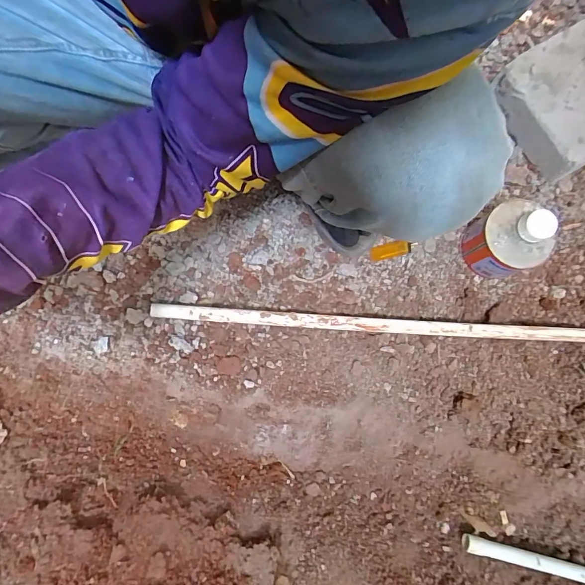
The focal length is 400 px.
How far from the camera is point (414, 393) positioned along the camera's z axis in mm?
569

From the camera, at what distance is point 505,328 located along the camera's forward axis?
1.901ft

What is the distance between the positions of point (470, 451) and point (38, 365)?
2.300ft

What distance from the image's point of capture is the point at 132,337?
0.585 m

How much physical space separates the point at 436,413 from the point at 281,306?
0.891ft

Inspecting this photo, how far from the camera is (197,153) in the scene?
0.889ft

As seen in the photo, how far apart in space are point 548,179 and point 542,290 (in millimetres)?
182

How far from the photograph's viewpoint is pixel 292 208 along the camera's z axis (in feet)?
2.095

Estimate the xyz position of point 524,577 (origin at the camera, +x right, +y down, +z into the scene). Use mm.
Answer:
(355, 436, 606)

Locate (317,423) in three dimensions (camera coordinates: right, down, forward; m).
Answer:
(0.039, 0.205, 0.619)

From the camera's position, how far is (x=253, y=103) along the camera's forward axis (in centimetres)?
22.4

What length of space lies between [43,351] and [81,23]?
44.9cm

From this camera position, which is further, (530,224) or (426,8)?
(530,224)

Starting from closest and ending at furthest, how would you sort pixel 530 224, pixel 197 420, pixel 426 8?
pixel 426 8, pixel 530 224, pixel 197 420

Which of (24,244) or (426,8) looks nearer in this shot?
(426,8)

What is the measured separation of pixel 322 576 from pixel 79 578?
328 mm

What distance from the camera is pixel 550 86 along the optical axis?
0.582 m

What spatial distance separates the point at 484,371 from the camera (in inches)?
23.02

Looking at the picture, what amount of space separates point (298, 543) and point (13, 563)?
1.277ft

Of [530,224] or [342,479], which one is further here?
[342,479]

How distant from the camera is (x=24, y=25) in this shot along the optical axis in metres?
0.332

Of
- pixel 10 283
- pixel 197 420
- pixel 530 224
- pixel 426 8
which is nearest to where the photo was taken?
pixel 426 8

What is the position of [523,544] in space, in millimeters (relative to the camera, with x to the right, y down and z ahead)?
(368, 402, 632)
